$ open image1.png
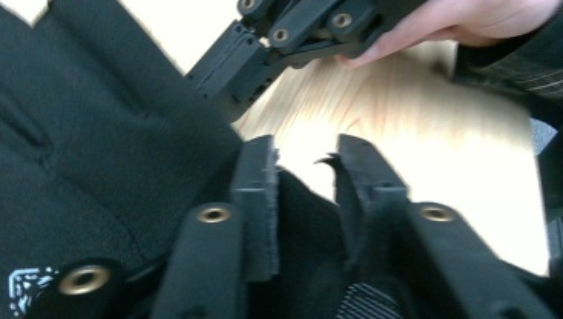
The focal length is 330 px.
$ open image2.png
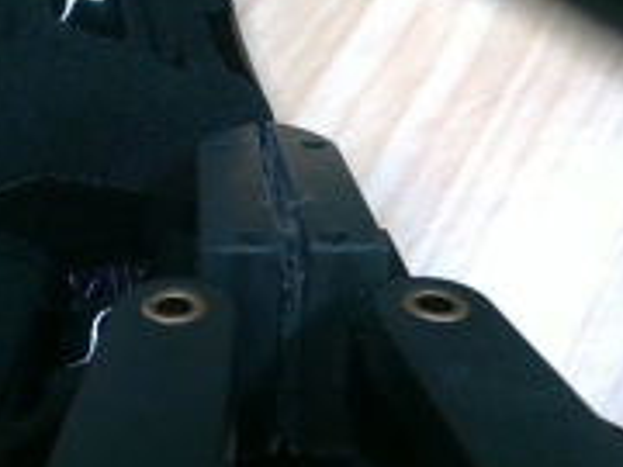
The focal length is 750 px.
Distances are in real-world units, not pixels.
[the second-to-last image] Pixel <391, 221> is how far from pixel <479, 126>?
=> approx. 0.183 m
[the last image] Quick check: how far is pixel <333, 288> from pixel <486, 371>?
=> approx. 0.019 m
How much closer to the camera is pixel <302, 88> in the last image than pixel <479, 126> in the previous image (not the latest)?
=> 0.099 m
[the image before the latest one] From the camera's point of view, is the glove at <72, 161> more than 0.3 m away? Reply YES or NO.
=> NO
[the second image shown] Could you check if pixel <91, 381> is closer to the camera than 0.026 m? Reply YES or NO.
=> NO
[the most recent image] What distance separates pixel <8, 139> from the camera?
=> approx. 0.099 m
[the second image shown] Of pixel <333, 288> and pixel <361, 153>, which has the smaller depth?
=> pixel <333, 288>
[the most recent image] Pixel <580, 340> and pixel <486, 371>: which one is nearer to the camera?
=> pixel <486, 371>
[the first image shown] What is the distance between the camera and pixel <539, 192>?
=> approx. 0.203 m
